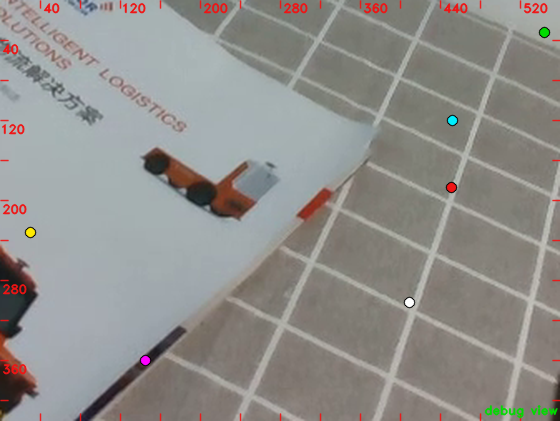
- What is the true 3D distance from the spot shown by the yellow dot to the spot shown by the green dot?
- approximately 34.7 centimeters
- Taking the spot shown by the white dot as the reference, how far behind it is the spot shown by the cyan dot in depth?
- approximately 9.6 centimeters
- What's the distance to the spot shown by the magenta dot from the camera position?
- approximately 37.7 centimeters
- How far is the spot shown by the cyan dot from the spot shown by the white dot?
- approximately 13.4 centimeters
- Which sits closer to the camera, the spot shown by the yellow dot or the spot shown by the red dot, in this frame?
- the spot shown by the yellow dot
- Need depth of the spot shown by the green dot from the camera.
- approximately 60.5 centimeters
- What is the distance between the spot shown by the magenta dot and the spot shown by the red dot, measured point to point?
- approximately 19.4 centimeters
